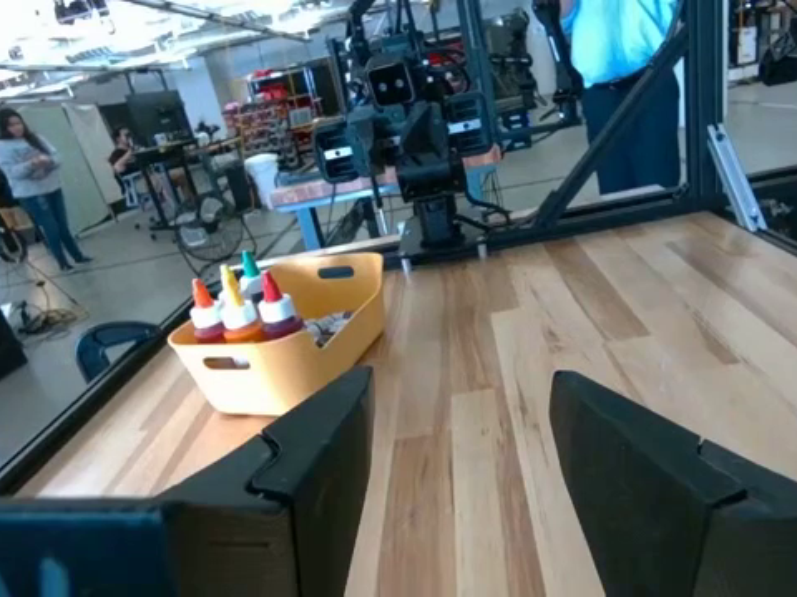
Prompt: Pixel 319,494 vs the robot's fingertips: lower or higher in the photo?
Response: In the photo, pixel 319,494 appears lower than the robot's fingertips.

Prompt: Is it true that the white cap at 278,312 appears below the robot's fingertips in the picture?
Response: No.

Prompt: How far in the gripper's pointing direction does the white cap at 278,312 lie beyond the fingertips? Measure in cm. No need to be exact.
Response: About 32 centimetres along the axis.

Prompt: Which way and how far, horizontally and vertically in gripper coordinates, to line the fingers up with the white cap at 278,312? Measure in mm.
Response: Move 132 millimetres left and 104 millimetres down.

